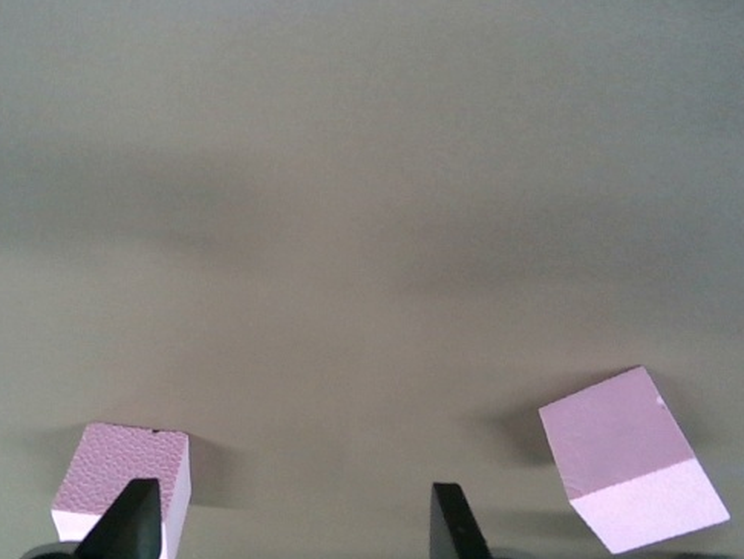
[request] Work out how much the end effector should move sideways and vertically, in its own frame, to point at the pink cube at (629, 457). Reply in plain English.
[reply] It's 15.3 centimetres to the right and 2.5 centimetres down.
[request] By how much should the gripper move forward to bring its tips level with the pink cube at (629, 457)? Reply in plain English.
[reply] Looks like 11.7 centimetres.
